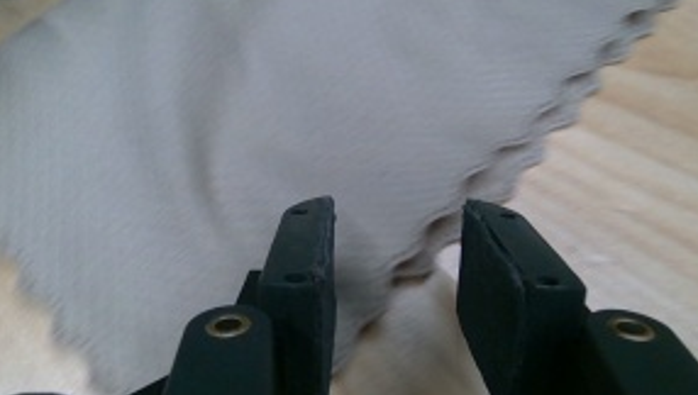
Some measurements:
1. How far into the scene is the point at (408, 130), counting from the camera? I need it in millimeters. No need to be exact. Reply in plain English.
The point at (408, 130) sits 132mm from the camera.
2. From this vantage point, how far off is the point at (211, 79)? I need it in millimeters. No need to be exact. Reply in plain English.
The point at (211, 79) lies at roughly 141mm from the camera.
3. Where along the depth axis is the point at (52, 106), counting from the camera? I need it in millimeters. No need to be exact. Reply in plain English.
The point at (52, 106) appears at a camera distance of 138mm.
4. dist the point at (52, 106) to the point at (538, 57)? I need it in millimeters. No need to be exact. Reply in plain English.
Measured point to point, the point at (52, 106) and the point at (538, 57) are 128mm apart.
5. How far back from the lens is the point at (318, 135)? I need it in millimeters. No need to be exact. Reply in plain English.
The range from the camera to the point at (318, 135) is 132mm.
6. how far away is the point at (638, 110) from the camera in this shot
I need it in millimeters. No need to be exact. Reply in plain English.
The camera sees the point at (638, 110) at a depth of 134mm.
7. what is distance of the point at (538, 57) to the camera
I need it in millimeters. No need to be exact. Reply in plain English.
The estimated depth of the point at (538, 57) from the camera is 143mm.
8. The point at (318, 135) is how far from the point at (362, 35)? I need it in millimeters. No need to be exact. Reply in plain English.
The direct distance between the point at (362, 35) and the point at (318, 135) works out to 35mm.
